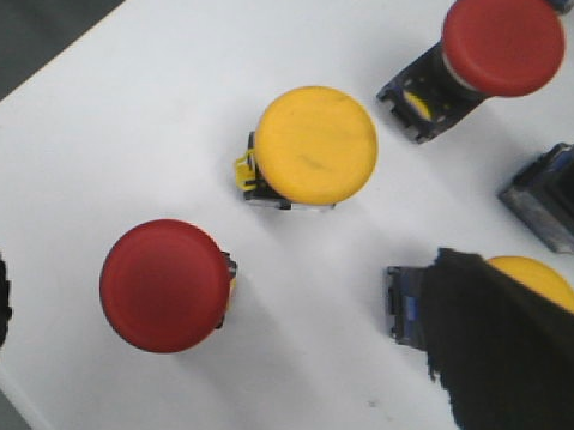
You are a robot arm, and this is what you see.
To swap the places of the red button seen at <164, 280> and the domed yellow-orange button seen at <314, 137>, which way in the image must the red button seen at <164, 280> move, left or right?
Right.
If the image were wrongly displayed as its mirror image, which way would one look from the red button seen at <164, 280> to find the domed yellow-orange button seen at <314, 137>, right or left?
Left.
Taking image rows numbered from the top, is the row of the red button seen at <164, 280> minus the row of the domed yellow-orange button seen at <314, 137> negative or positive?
Positive.
